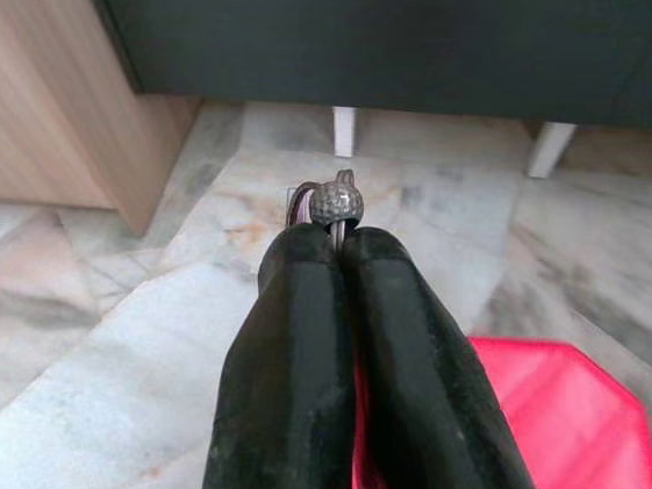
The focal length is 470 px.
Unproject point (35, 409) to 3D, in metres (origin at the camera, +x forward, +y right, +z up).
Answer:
(0.744, -0.470, -0.267)

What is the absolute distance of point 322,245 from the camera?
79 mm

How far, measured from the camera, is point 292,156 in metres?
1.02

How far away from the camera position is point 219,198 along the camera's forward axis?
3.174 feet

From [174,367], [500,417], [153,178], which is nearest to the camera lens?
[500,417]

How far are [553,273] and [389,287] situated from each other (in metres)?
0.88

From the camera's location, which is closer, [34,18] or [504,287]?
[34,18]

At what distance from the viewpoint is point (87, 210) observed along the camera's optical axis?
959 millimetres

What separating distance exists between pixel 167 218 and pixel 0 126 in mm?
333

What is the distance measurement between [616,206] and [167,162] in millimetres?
901

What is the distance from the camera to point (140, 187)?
882 mm

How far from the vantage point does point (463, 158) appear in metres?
0.99

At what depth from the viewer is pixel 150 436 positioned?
2.352 ft

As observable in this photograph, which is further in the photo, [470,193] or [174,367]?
[470,193]

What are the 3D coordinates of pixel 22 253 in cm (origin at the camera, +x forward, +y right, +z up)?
(90.8, -60.1, -1.8)

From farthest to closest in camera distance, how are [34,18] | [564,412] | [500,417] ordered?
[34,18] → [564,412] → [500,417]

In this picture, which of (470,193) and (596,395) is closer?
(596,395)

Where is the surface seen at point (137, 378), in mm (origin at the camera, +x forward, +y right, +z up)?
(767, -312, -221)

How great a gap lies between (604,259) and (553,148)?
0.22 metres

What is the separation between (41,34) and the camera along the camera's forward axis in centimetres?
60.2

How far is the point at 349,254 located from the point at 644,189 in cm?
105.6

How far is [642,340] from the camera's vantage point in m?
0.78

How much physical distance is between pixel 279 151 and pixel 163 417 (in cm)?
58.4
